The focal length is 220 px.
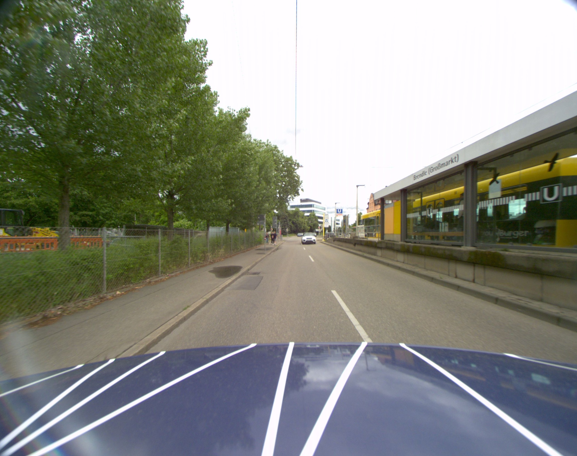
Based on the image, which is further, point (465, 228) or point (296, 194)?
point (296, 194)

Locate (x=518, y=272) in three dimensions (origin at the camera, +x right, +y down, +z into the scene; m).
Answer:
(4.58, 0.89, 4.17)

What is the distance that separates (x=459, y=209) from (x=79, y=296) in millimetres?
10634

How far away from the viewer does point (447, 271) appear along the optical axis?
635 cm

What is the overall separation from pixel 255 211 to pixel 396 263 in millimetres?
11592

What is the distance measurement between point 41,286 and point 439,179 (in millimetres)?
10352

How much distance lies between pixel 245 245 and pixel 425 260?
14308 millimetres

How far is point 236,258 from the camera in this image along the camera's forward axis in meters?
13.8

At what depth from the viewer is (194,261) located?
9.58 m

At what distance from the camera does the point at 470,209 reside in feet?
18.5

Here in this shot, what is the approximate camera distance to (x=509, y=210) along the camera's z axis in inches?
185

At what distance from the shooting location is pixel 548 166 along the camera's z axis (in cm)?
561

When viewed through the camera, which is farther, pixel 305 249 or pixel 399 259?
pixel 305 249

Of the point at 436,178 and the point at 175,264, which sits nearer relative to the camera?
the point at 436,178

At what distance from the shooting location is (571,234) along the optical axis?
18.5 ft

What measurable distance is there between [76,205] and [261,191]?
3547cm

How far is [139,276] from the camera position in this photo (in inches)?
250

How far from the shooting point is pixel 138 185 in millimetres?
6038

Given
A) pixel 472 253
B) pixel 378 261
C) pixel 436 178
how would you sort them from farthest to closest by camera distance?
pixel 378 261 > pixel 436 178 > pixel 472 253

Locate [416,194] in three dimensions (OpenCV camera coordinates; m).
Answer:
(5.74, -1.47, 9.59)

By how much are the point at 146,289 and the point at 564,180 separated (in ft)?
39.1

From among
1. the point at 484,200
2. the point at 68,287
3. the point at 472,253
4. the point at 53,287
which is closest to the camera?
the point at 53,287

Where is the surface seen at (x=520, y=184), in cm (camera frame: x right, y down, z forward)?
(738, -136, 674)
